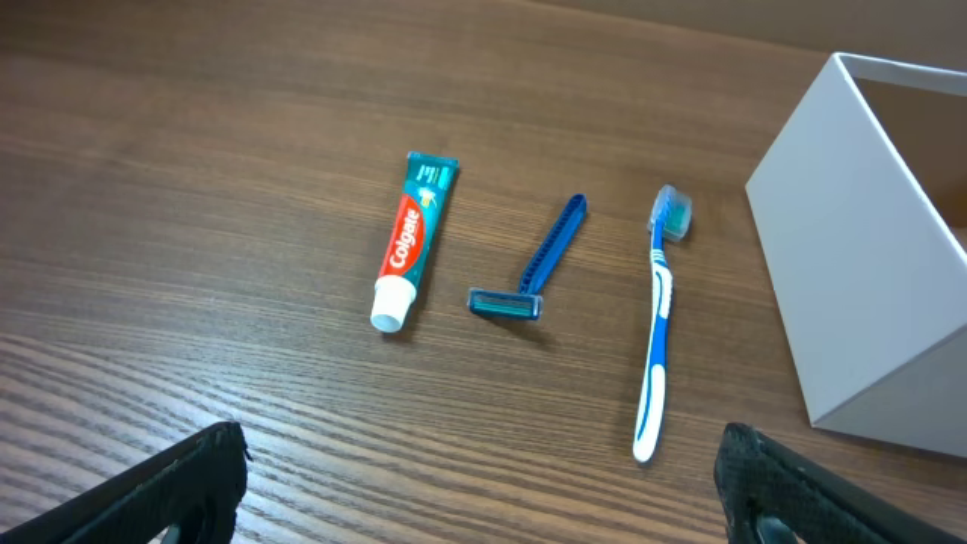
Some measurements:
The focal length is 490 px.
Q1. For someone facing the camera, would it be right to tell them the blue toothbrush near column 670, row 221 is on their right compared to the blue razor near column 519, row 304? Format: JSON
A1. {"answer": "no"}

Q2. To list the blue razor near column 519, row 304 ahead of the blue toothbrush near column 670, row 221 when naming things across the image from one edge to the other, which edge, right or left, do you begin at? Format: JSON
A2. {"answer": "left"}

Q3. To drag a selection box from the center of the blue razor near column 519, row 304 to the center of the blue toothbrush near column 670, row 221 in top-origin pixel coordinates, would the y displacement be negative or positive? Format: JSON
A3. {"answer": "negative"}

Q4. Rotate this image 180 degrees: would the blue razor near column 519, row 304 then appear higher than the toothpaste tube near column 431, row 171? Format: JSON
A4. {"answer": "yes"}

